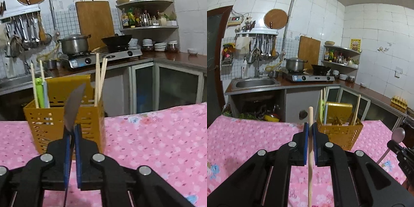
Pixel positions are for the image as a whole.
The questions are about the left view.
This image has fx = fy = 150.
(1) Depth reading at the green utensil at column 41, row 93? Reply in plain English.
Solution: About 31.7 cm.
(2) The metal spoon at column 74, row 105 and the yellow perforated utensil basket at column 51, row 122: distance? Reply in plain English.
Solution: The distance is about 17.8 cm.
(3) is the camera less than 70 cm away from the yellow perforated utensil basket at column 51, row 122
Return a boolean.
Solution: True
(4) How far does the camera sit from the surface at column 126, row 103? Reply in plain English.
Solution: 141.6 cm, roughly.
